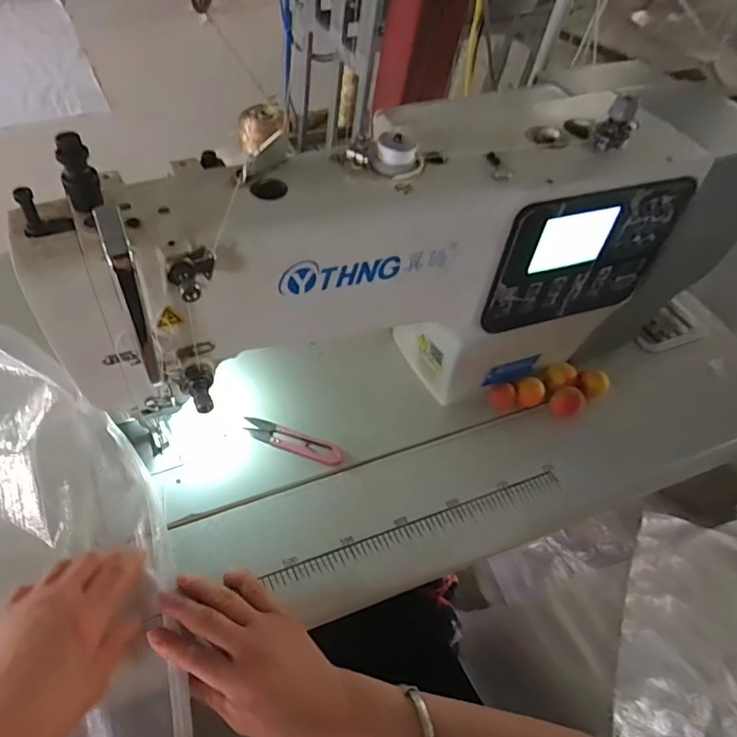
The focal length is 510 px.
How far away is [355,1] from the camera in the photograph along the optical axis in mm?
1545

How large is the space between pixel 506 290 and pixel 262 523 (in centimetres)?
26.0

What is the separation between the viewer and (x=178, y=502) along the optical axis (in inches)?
16.15

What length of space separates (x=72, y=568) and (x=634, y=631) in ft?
2.200

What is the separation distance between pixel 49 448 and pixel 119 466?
6.0cm

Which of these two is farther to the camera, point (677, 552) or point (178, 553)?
point (677, 552)

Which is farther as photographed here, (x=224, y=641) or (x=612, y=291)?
(x=612, y=291)

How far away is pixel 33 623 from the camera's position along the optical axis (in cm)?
26.2

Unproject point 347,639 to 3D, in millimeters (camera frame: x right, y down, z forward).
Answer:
(-23, 293, 520)

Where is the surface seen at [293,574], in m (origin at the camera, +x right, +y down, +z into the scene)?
(-0.061, 0.166, 0.387)

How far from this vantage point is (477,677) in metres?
0.673

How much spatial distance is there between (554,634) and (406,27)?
0.968 metres

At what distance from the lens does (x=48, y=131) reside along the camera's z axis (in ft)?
6.592

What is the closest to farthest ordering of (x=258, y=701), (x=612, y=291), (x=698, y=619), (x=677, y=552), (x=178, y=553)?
(x=258, y=701)
(x=178, y=553)
(x=612, y=291)
(x=698, y=619)
(x=677, y=552)

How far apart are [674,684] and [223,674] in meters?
0.569

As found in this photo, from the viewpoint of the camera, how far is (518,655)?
673mm

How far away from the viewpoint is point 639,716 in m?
0.563

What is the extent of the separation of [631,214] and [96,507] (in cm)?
45.4

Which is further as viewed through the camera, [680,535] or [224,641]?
[680,535]

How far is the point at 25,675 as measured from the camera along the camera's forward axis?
0.238 metres

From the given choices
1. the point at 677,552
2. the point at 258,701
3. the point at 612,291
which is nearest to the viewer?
the point at 258,701

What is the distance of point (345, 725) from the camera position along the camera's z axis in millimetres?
319

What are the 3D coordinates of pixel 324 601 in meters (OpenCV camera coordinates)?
(-0.036, 0.186, 0.384)
